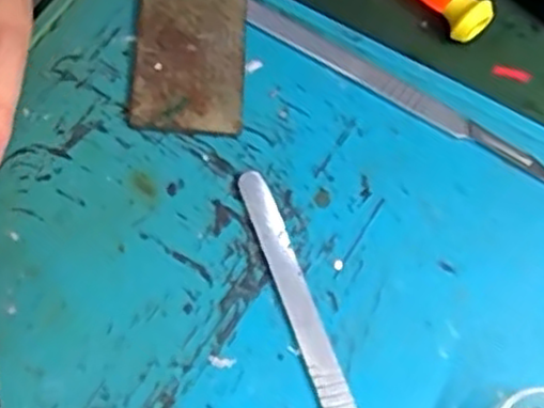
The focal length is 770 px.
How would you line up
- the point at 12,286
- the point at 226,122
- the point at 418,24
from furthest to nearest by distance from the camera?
the point at 418,24 → the point at 226,122 → the point at 12,286

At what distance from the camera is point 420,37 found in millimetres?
286

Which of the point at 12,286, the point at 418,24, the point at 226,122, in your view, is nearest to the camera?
the point at 12,286

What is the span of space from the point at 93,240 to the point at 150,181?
27 mm

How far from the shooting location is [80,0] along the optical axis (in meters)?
0.27

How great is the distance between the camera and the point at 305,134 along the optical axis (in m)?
0.26

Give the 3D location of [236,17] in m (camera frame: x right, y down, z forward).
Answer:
(-0.012, -0.065, 0.269)

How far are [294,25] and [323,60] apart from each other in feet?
0.06

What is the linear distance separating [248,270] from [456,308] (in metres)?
0.06

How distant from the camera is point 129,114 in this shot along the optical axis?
0.816ft

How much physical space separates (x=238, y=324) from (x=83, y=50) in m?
0.11

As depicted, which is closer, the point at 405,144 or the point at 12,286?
the point at 12,286

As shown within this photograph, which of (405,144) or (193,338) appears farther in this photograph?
(405,144)

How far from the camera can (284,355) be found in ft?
0.74

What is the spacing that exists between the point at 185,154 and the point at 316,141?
1.72 inches

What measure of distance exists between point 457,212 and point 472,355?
4.6 cm

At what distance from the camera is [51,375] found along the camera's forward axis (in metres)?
0.21

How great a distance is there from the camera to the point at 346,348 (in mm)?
229

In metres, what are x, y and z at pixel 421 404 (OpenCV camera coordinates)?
(0.042, 0.057, 0.227)

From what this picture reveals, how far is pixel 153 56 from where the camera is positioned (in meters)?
0.26

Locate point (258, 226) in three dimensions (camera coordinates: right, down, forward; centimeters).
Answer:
(-0.4, 0.7, 24.1)

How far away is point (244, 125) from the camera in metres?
0.26

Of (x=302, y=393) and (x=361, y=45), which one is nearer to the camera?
(x=302, y=393)
